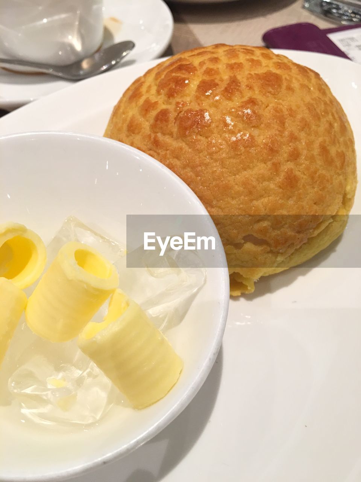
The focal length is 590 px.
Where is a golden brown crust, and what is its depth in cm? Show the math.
Position in the image: (245, 144)
Endpoints: (149, 71), (347, 212)
Size in pixels = sqrt((347 - 149)**2 + (212 - 71)**2) = 243 px
True size ~ 9.5 cm
Distance from the camera = focal length * true size / size in pixels = 590 * 9.5 / 243 = 23.1 cm
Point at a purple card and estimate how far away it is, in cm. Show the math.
Position in the image: (304, 39)
Endpoints: (264, 35), (354, 27)
Size in pixels = sqrt((354 - 264)**2 + (35 - 27)**2) = 90 px
True size ~ 5.5 cm
Distance from the camera = focal length * true size / size in pixels = 590 * 5.5 / 90 = 36.1 cm
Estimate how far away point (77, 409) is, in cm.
19.3
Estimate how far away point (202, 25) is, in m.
0.419
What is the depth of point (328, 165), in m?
0.231
